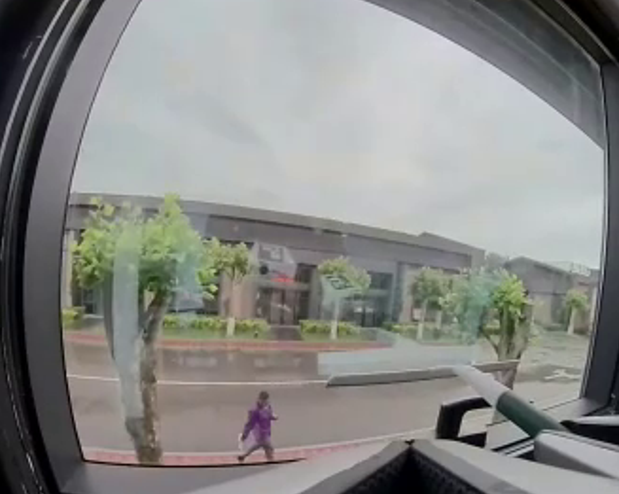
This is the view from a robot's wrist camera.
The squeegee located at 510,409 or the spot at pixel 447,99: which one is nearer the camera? The squeegee located at 510,409.
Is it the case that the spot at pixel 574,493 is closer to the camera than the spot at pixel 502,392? Yes.
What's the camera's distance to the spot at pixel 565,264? 0.362 metres.
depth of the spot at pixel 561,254 0.362 metres.
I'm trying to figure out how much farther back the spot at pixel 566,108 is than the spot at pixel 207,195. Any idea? 0.068 metres.
